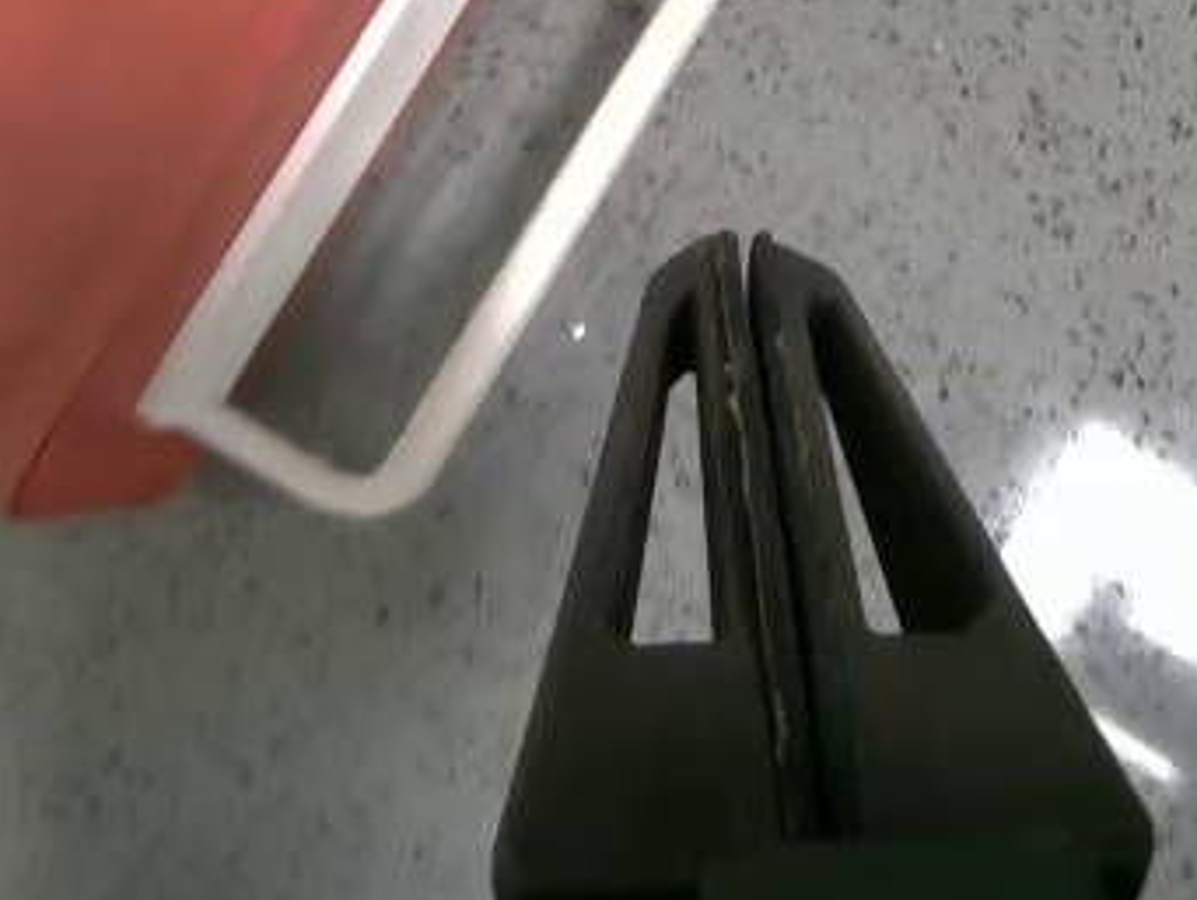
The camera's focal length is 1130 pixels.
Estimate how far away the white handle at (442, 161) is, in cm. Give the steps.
True span ≈ 5.7 cm
Edges: (325, 91), (575, 240)
Span in pixels = sqrt((575 - 325)^2 + (240 - 91)^2) = 291 px
Depth = focal length * true span / span in pixels = 1130 * 5.7 / 291 = 22.1 cm
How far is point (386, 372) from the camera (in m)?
0.27
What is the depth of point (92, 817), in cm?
26.3
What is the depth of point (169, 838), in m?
0.26
